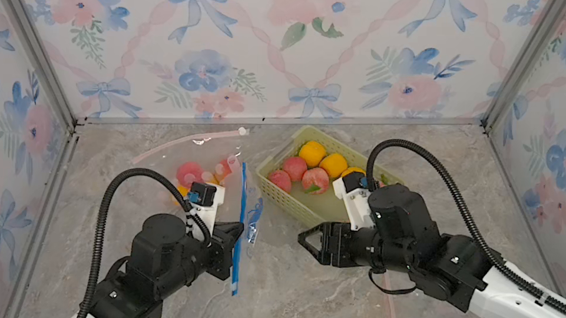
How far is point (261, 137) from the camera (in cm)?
119.6
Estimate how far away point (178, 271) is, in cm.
62.1
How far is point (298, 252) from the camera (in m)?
0.970
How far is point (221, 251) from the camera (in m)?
0.647
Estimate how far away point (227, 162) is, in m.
0.998
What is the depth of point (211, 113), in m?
1.247
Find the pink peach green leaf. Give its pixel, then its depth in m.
(312, 178), 1.029 m
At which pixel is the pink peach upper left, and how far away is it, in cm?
(295, 166), 104.9 cm
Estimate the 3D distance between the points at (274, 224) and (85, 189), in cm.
47.4
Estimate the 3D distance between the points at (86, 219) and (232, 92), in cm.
49.6
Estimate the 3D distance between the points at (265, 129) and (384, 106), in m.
0.342
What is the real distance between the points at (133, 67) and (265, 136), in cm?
38.8
